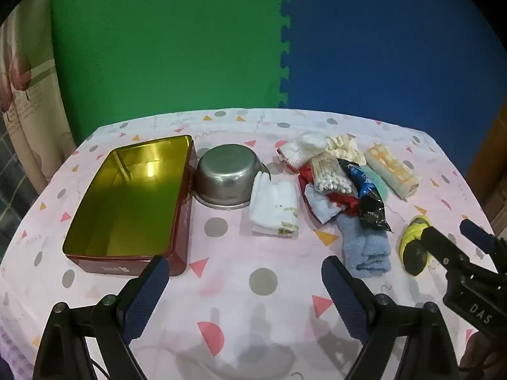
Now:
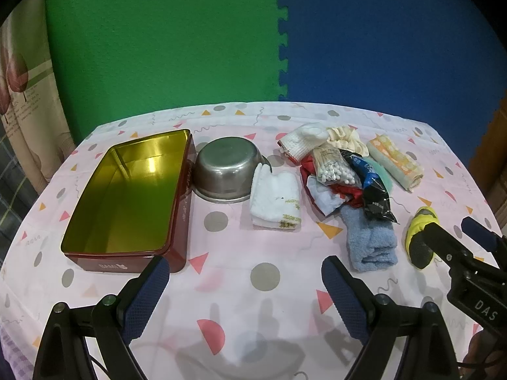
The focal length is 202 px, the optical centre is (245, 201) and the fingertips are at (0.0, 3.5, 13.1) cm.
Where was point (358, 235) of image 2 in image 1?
[353, 243]
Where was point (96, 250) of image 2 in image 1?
[97, 253]
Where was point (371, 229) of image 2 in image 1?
[366, 238]
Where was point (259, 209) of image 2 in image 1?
[258, 217]
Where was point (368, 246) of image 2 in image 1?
[363, 254]
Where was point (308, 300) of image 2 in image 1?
[306, 304]
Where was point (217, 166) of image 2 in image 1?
[218, 173]
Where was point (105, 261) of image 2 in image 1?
[107, 263]
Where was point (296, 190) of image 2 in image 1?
[294, 199]
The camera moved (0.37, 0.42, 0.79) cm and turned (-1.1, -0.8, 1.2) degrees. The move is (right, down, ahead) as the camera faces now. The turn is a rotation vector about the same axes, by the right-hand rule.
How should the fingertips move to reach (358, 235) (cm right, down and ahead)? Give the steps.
In image 1: (353, 243)
Lens distortion: too large to triangulate
Estimated depth ≈ 19.8 cm
Right of the camera ≈ 12.7 cm
Down from the camera ≈ 3.8 cm
From the fingertips = (right, down, depth) - fingertips = (12.7, 3.8, 19.8) - (0.0, 3.5, 13.1) = (12.7, 0.3, 6.7) cm
Would closing now pinch that exact spot? no
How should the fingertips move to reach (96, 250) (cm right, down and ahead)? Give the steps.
In image 1: (97, 253)
Lens distortion: too large to triangulate
Estimated depth ≈ 22.9 cm
Right of the camera ≈ -21.8 cm
Down from the camera ≈ 7.2 cm
From the fingertips = (right, down, depth) - fingertips = (-21.8, 7.2, 22.9) - (0.0, 3.5, 13.1) = (-21.8, 3.7, 9.8) cm
Would closing now pinch that exact spot? no
